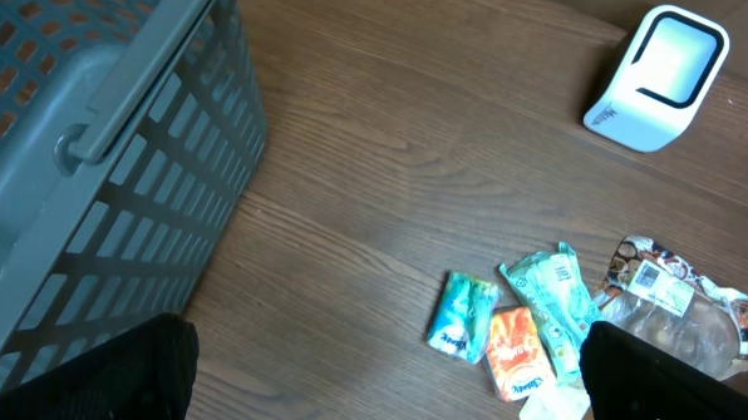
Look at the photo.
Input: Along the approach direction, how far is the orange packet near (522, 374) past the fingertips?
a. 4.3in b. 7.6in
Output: b
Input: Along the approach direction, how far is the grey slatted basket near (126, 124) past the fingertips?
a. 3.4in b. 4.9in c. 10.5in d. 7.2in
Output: a
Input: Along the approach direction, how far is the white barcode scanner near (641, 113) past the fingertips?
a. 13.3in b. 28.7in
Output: a
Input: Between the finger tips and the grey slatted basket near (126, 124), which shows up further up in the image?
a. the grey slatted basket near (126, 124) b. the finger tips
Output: a
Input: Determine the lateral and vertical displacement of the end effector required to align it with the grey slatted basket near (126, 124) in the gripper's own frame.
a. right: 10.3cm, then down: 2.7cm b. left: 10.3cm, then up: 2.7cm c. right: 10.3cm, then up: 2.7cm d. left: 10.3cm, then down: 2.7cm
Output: b
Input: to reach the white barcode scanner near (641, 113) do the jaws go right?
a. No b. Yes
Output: b
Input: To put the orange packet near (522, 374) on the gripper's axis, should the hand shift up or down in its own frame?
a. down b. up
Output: a
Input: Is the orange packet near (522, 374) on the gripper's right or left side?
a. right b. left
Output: a
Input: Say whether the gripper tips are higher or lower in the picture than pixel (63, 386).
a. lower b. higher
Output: b
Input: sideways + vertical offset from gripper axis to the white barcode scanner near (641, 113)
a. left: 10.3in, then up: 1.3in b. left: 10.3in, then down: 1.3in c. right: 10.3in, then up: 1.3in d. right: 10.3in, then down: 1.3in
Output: d
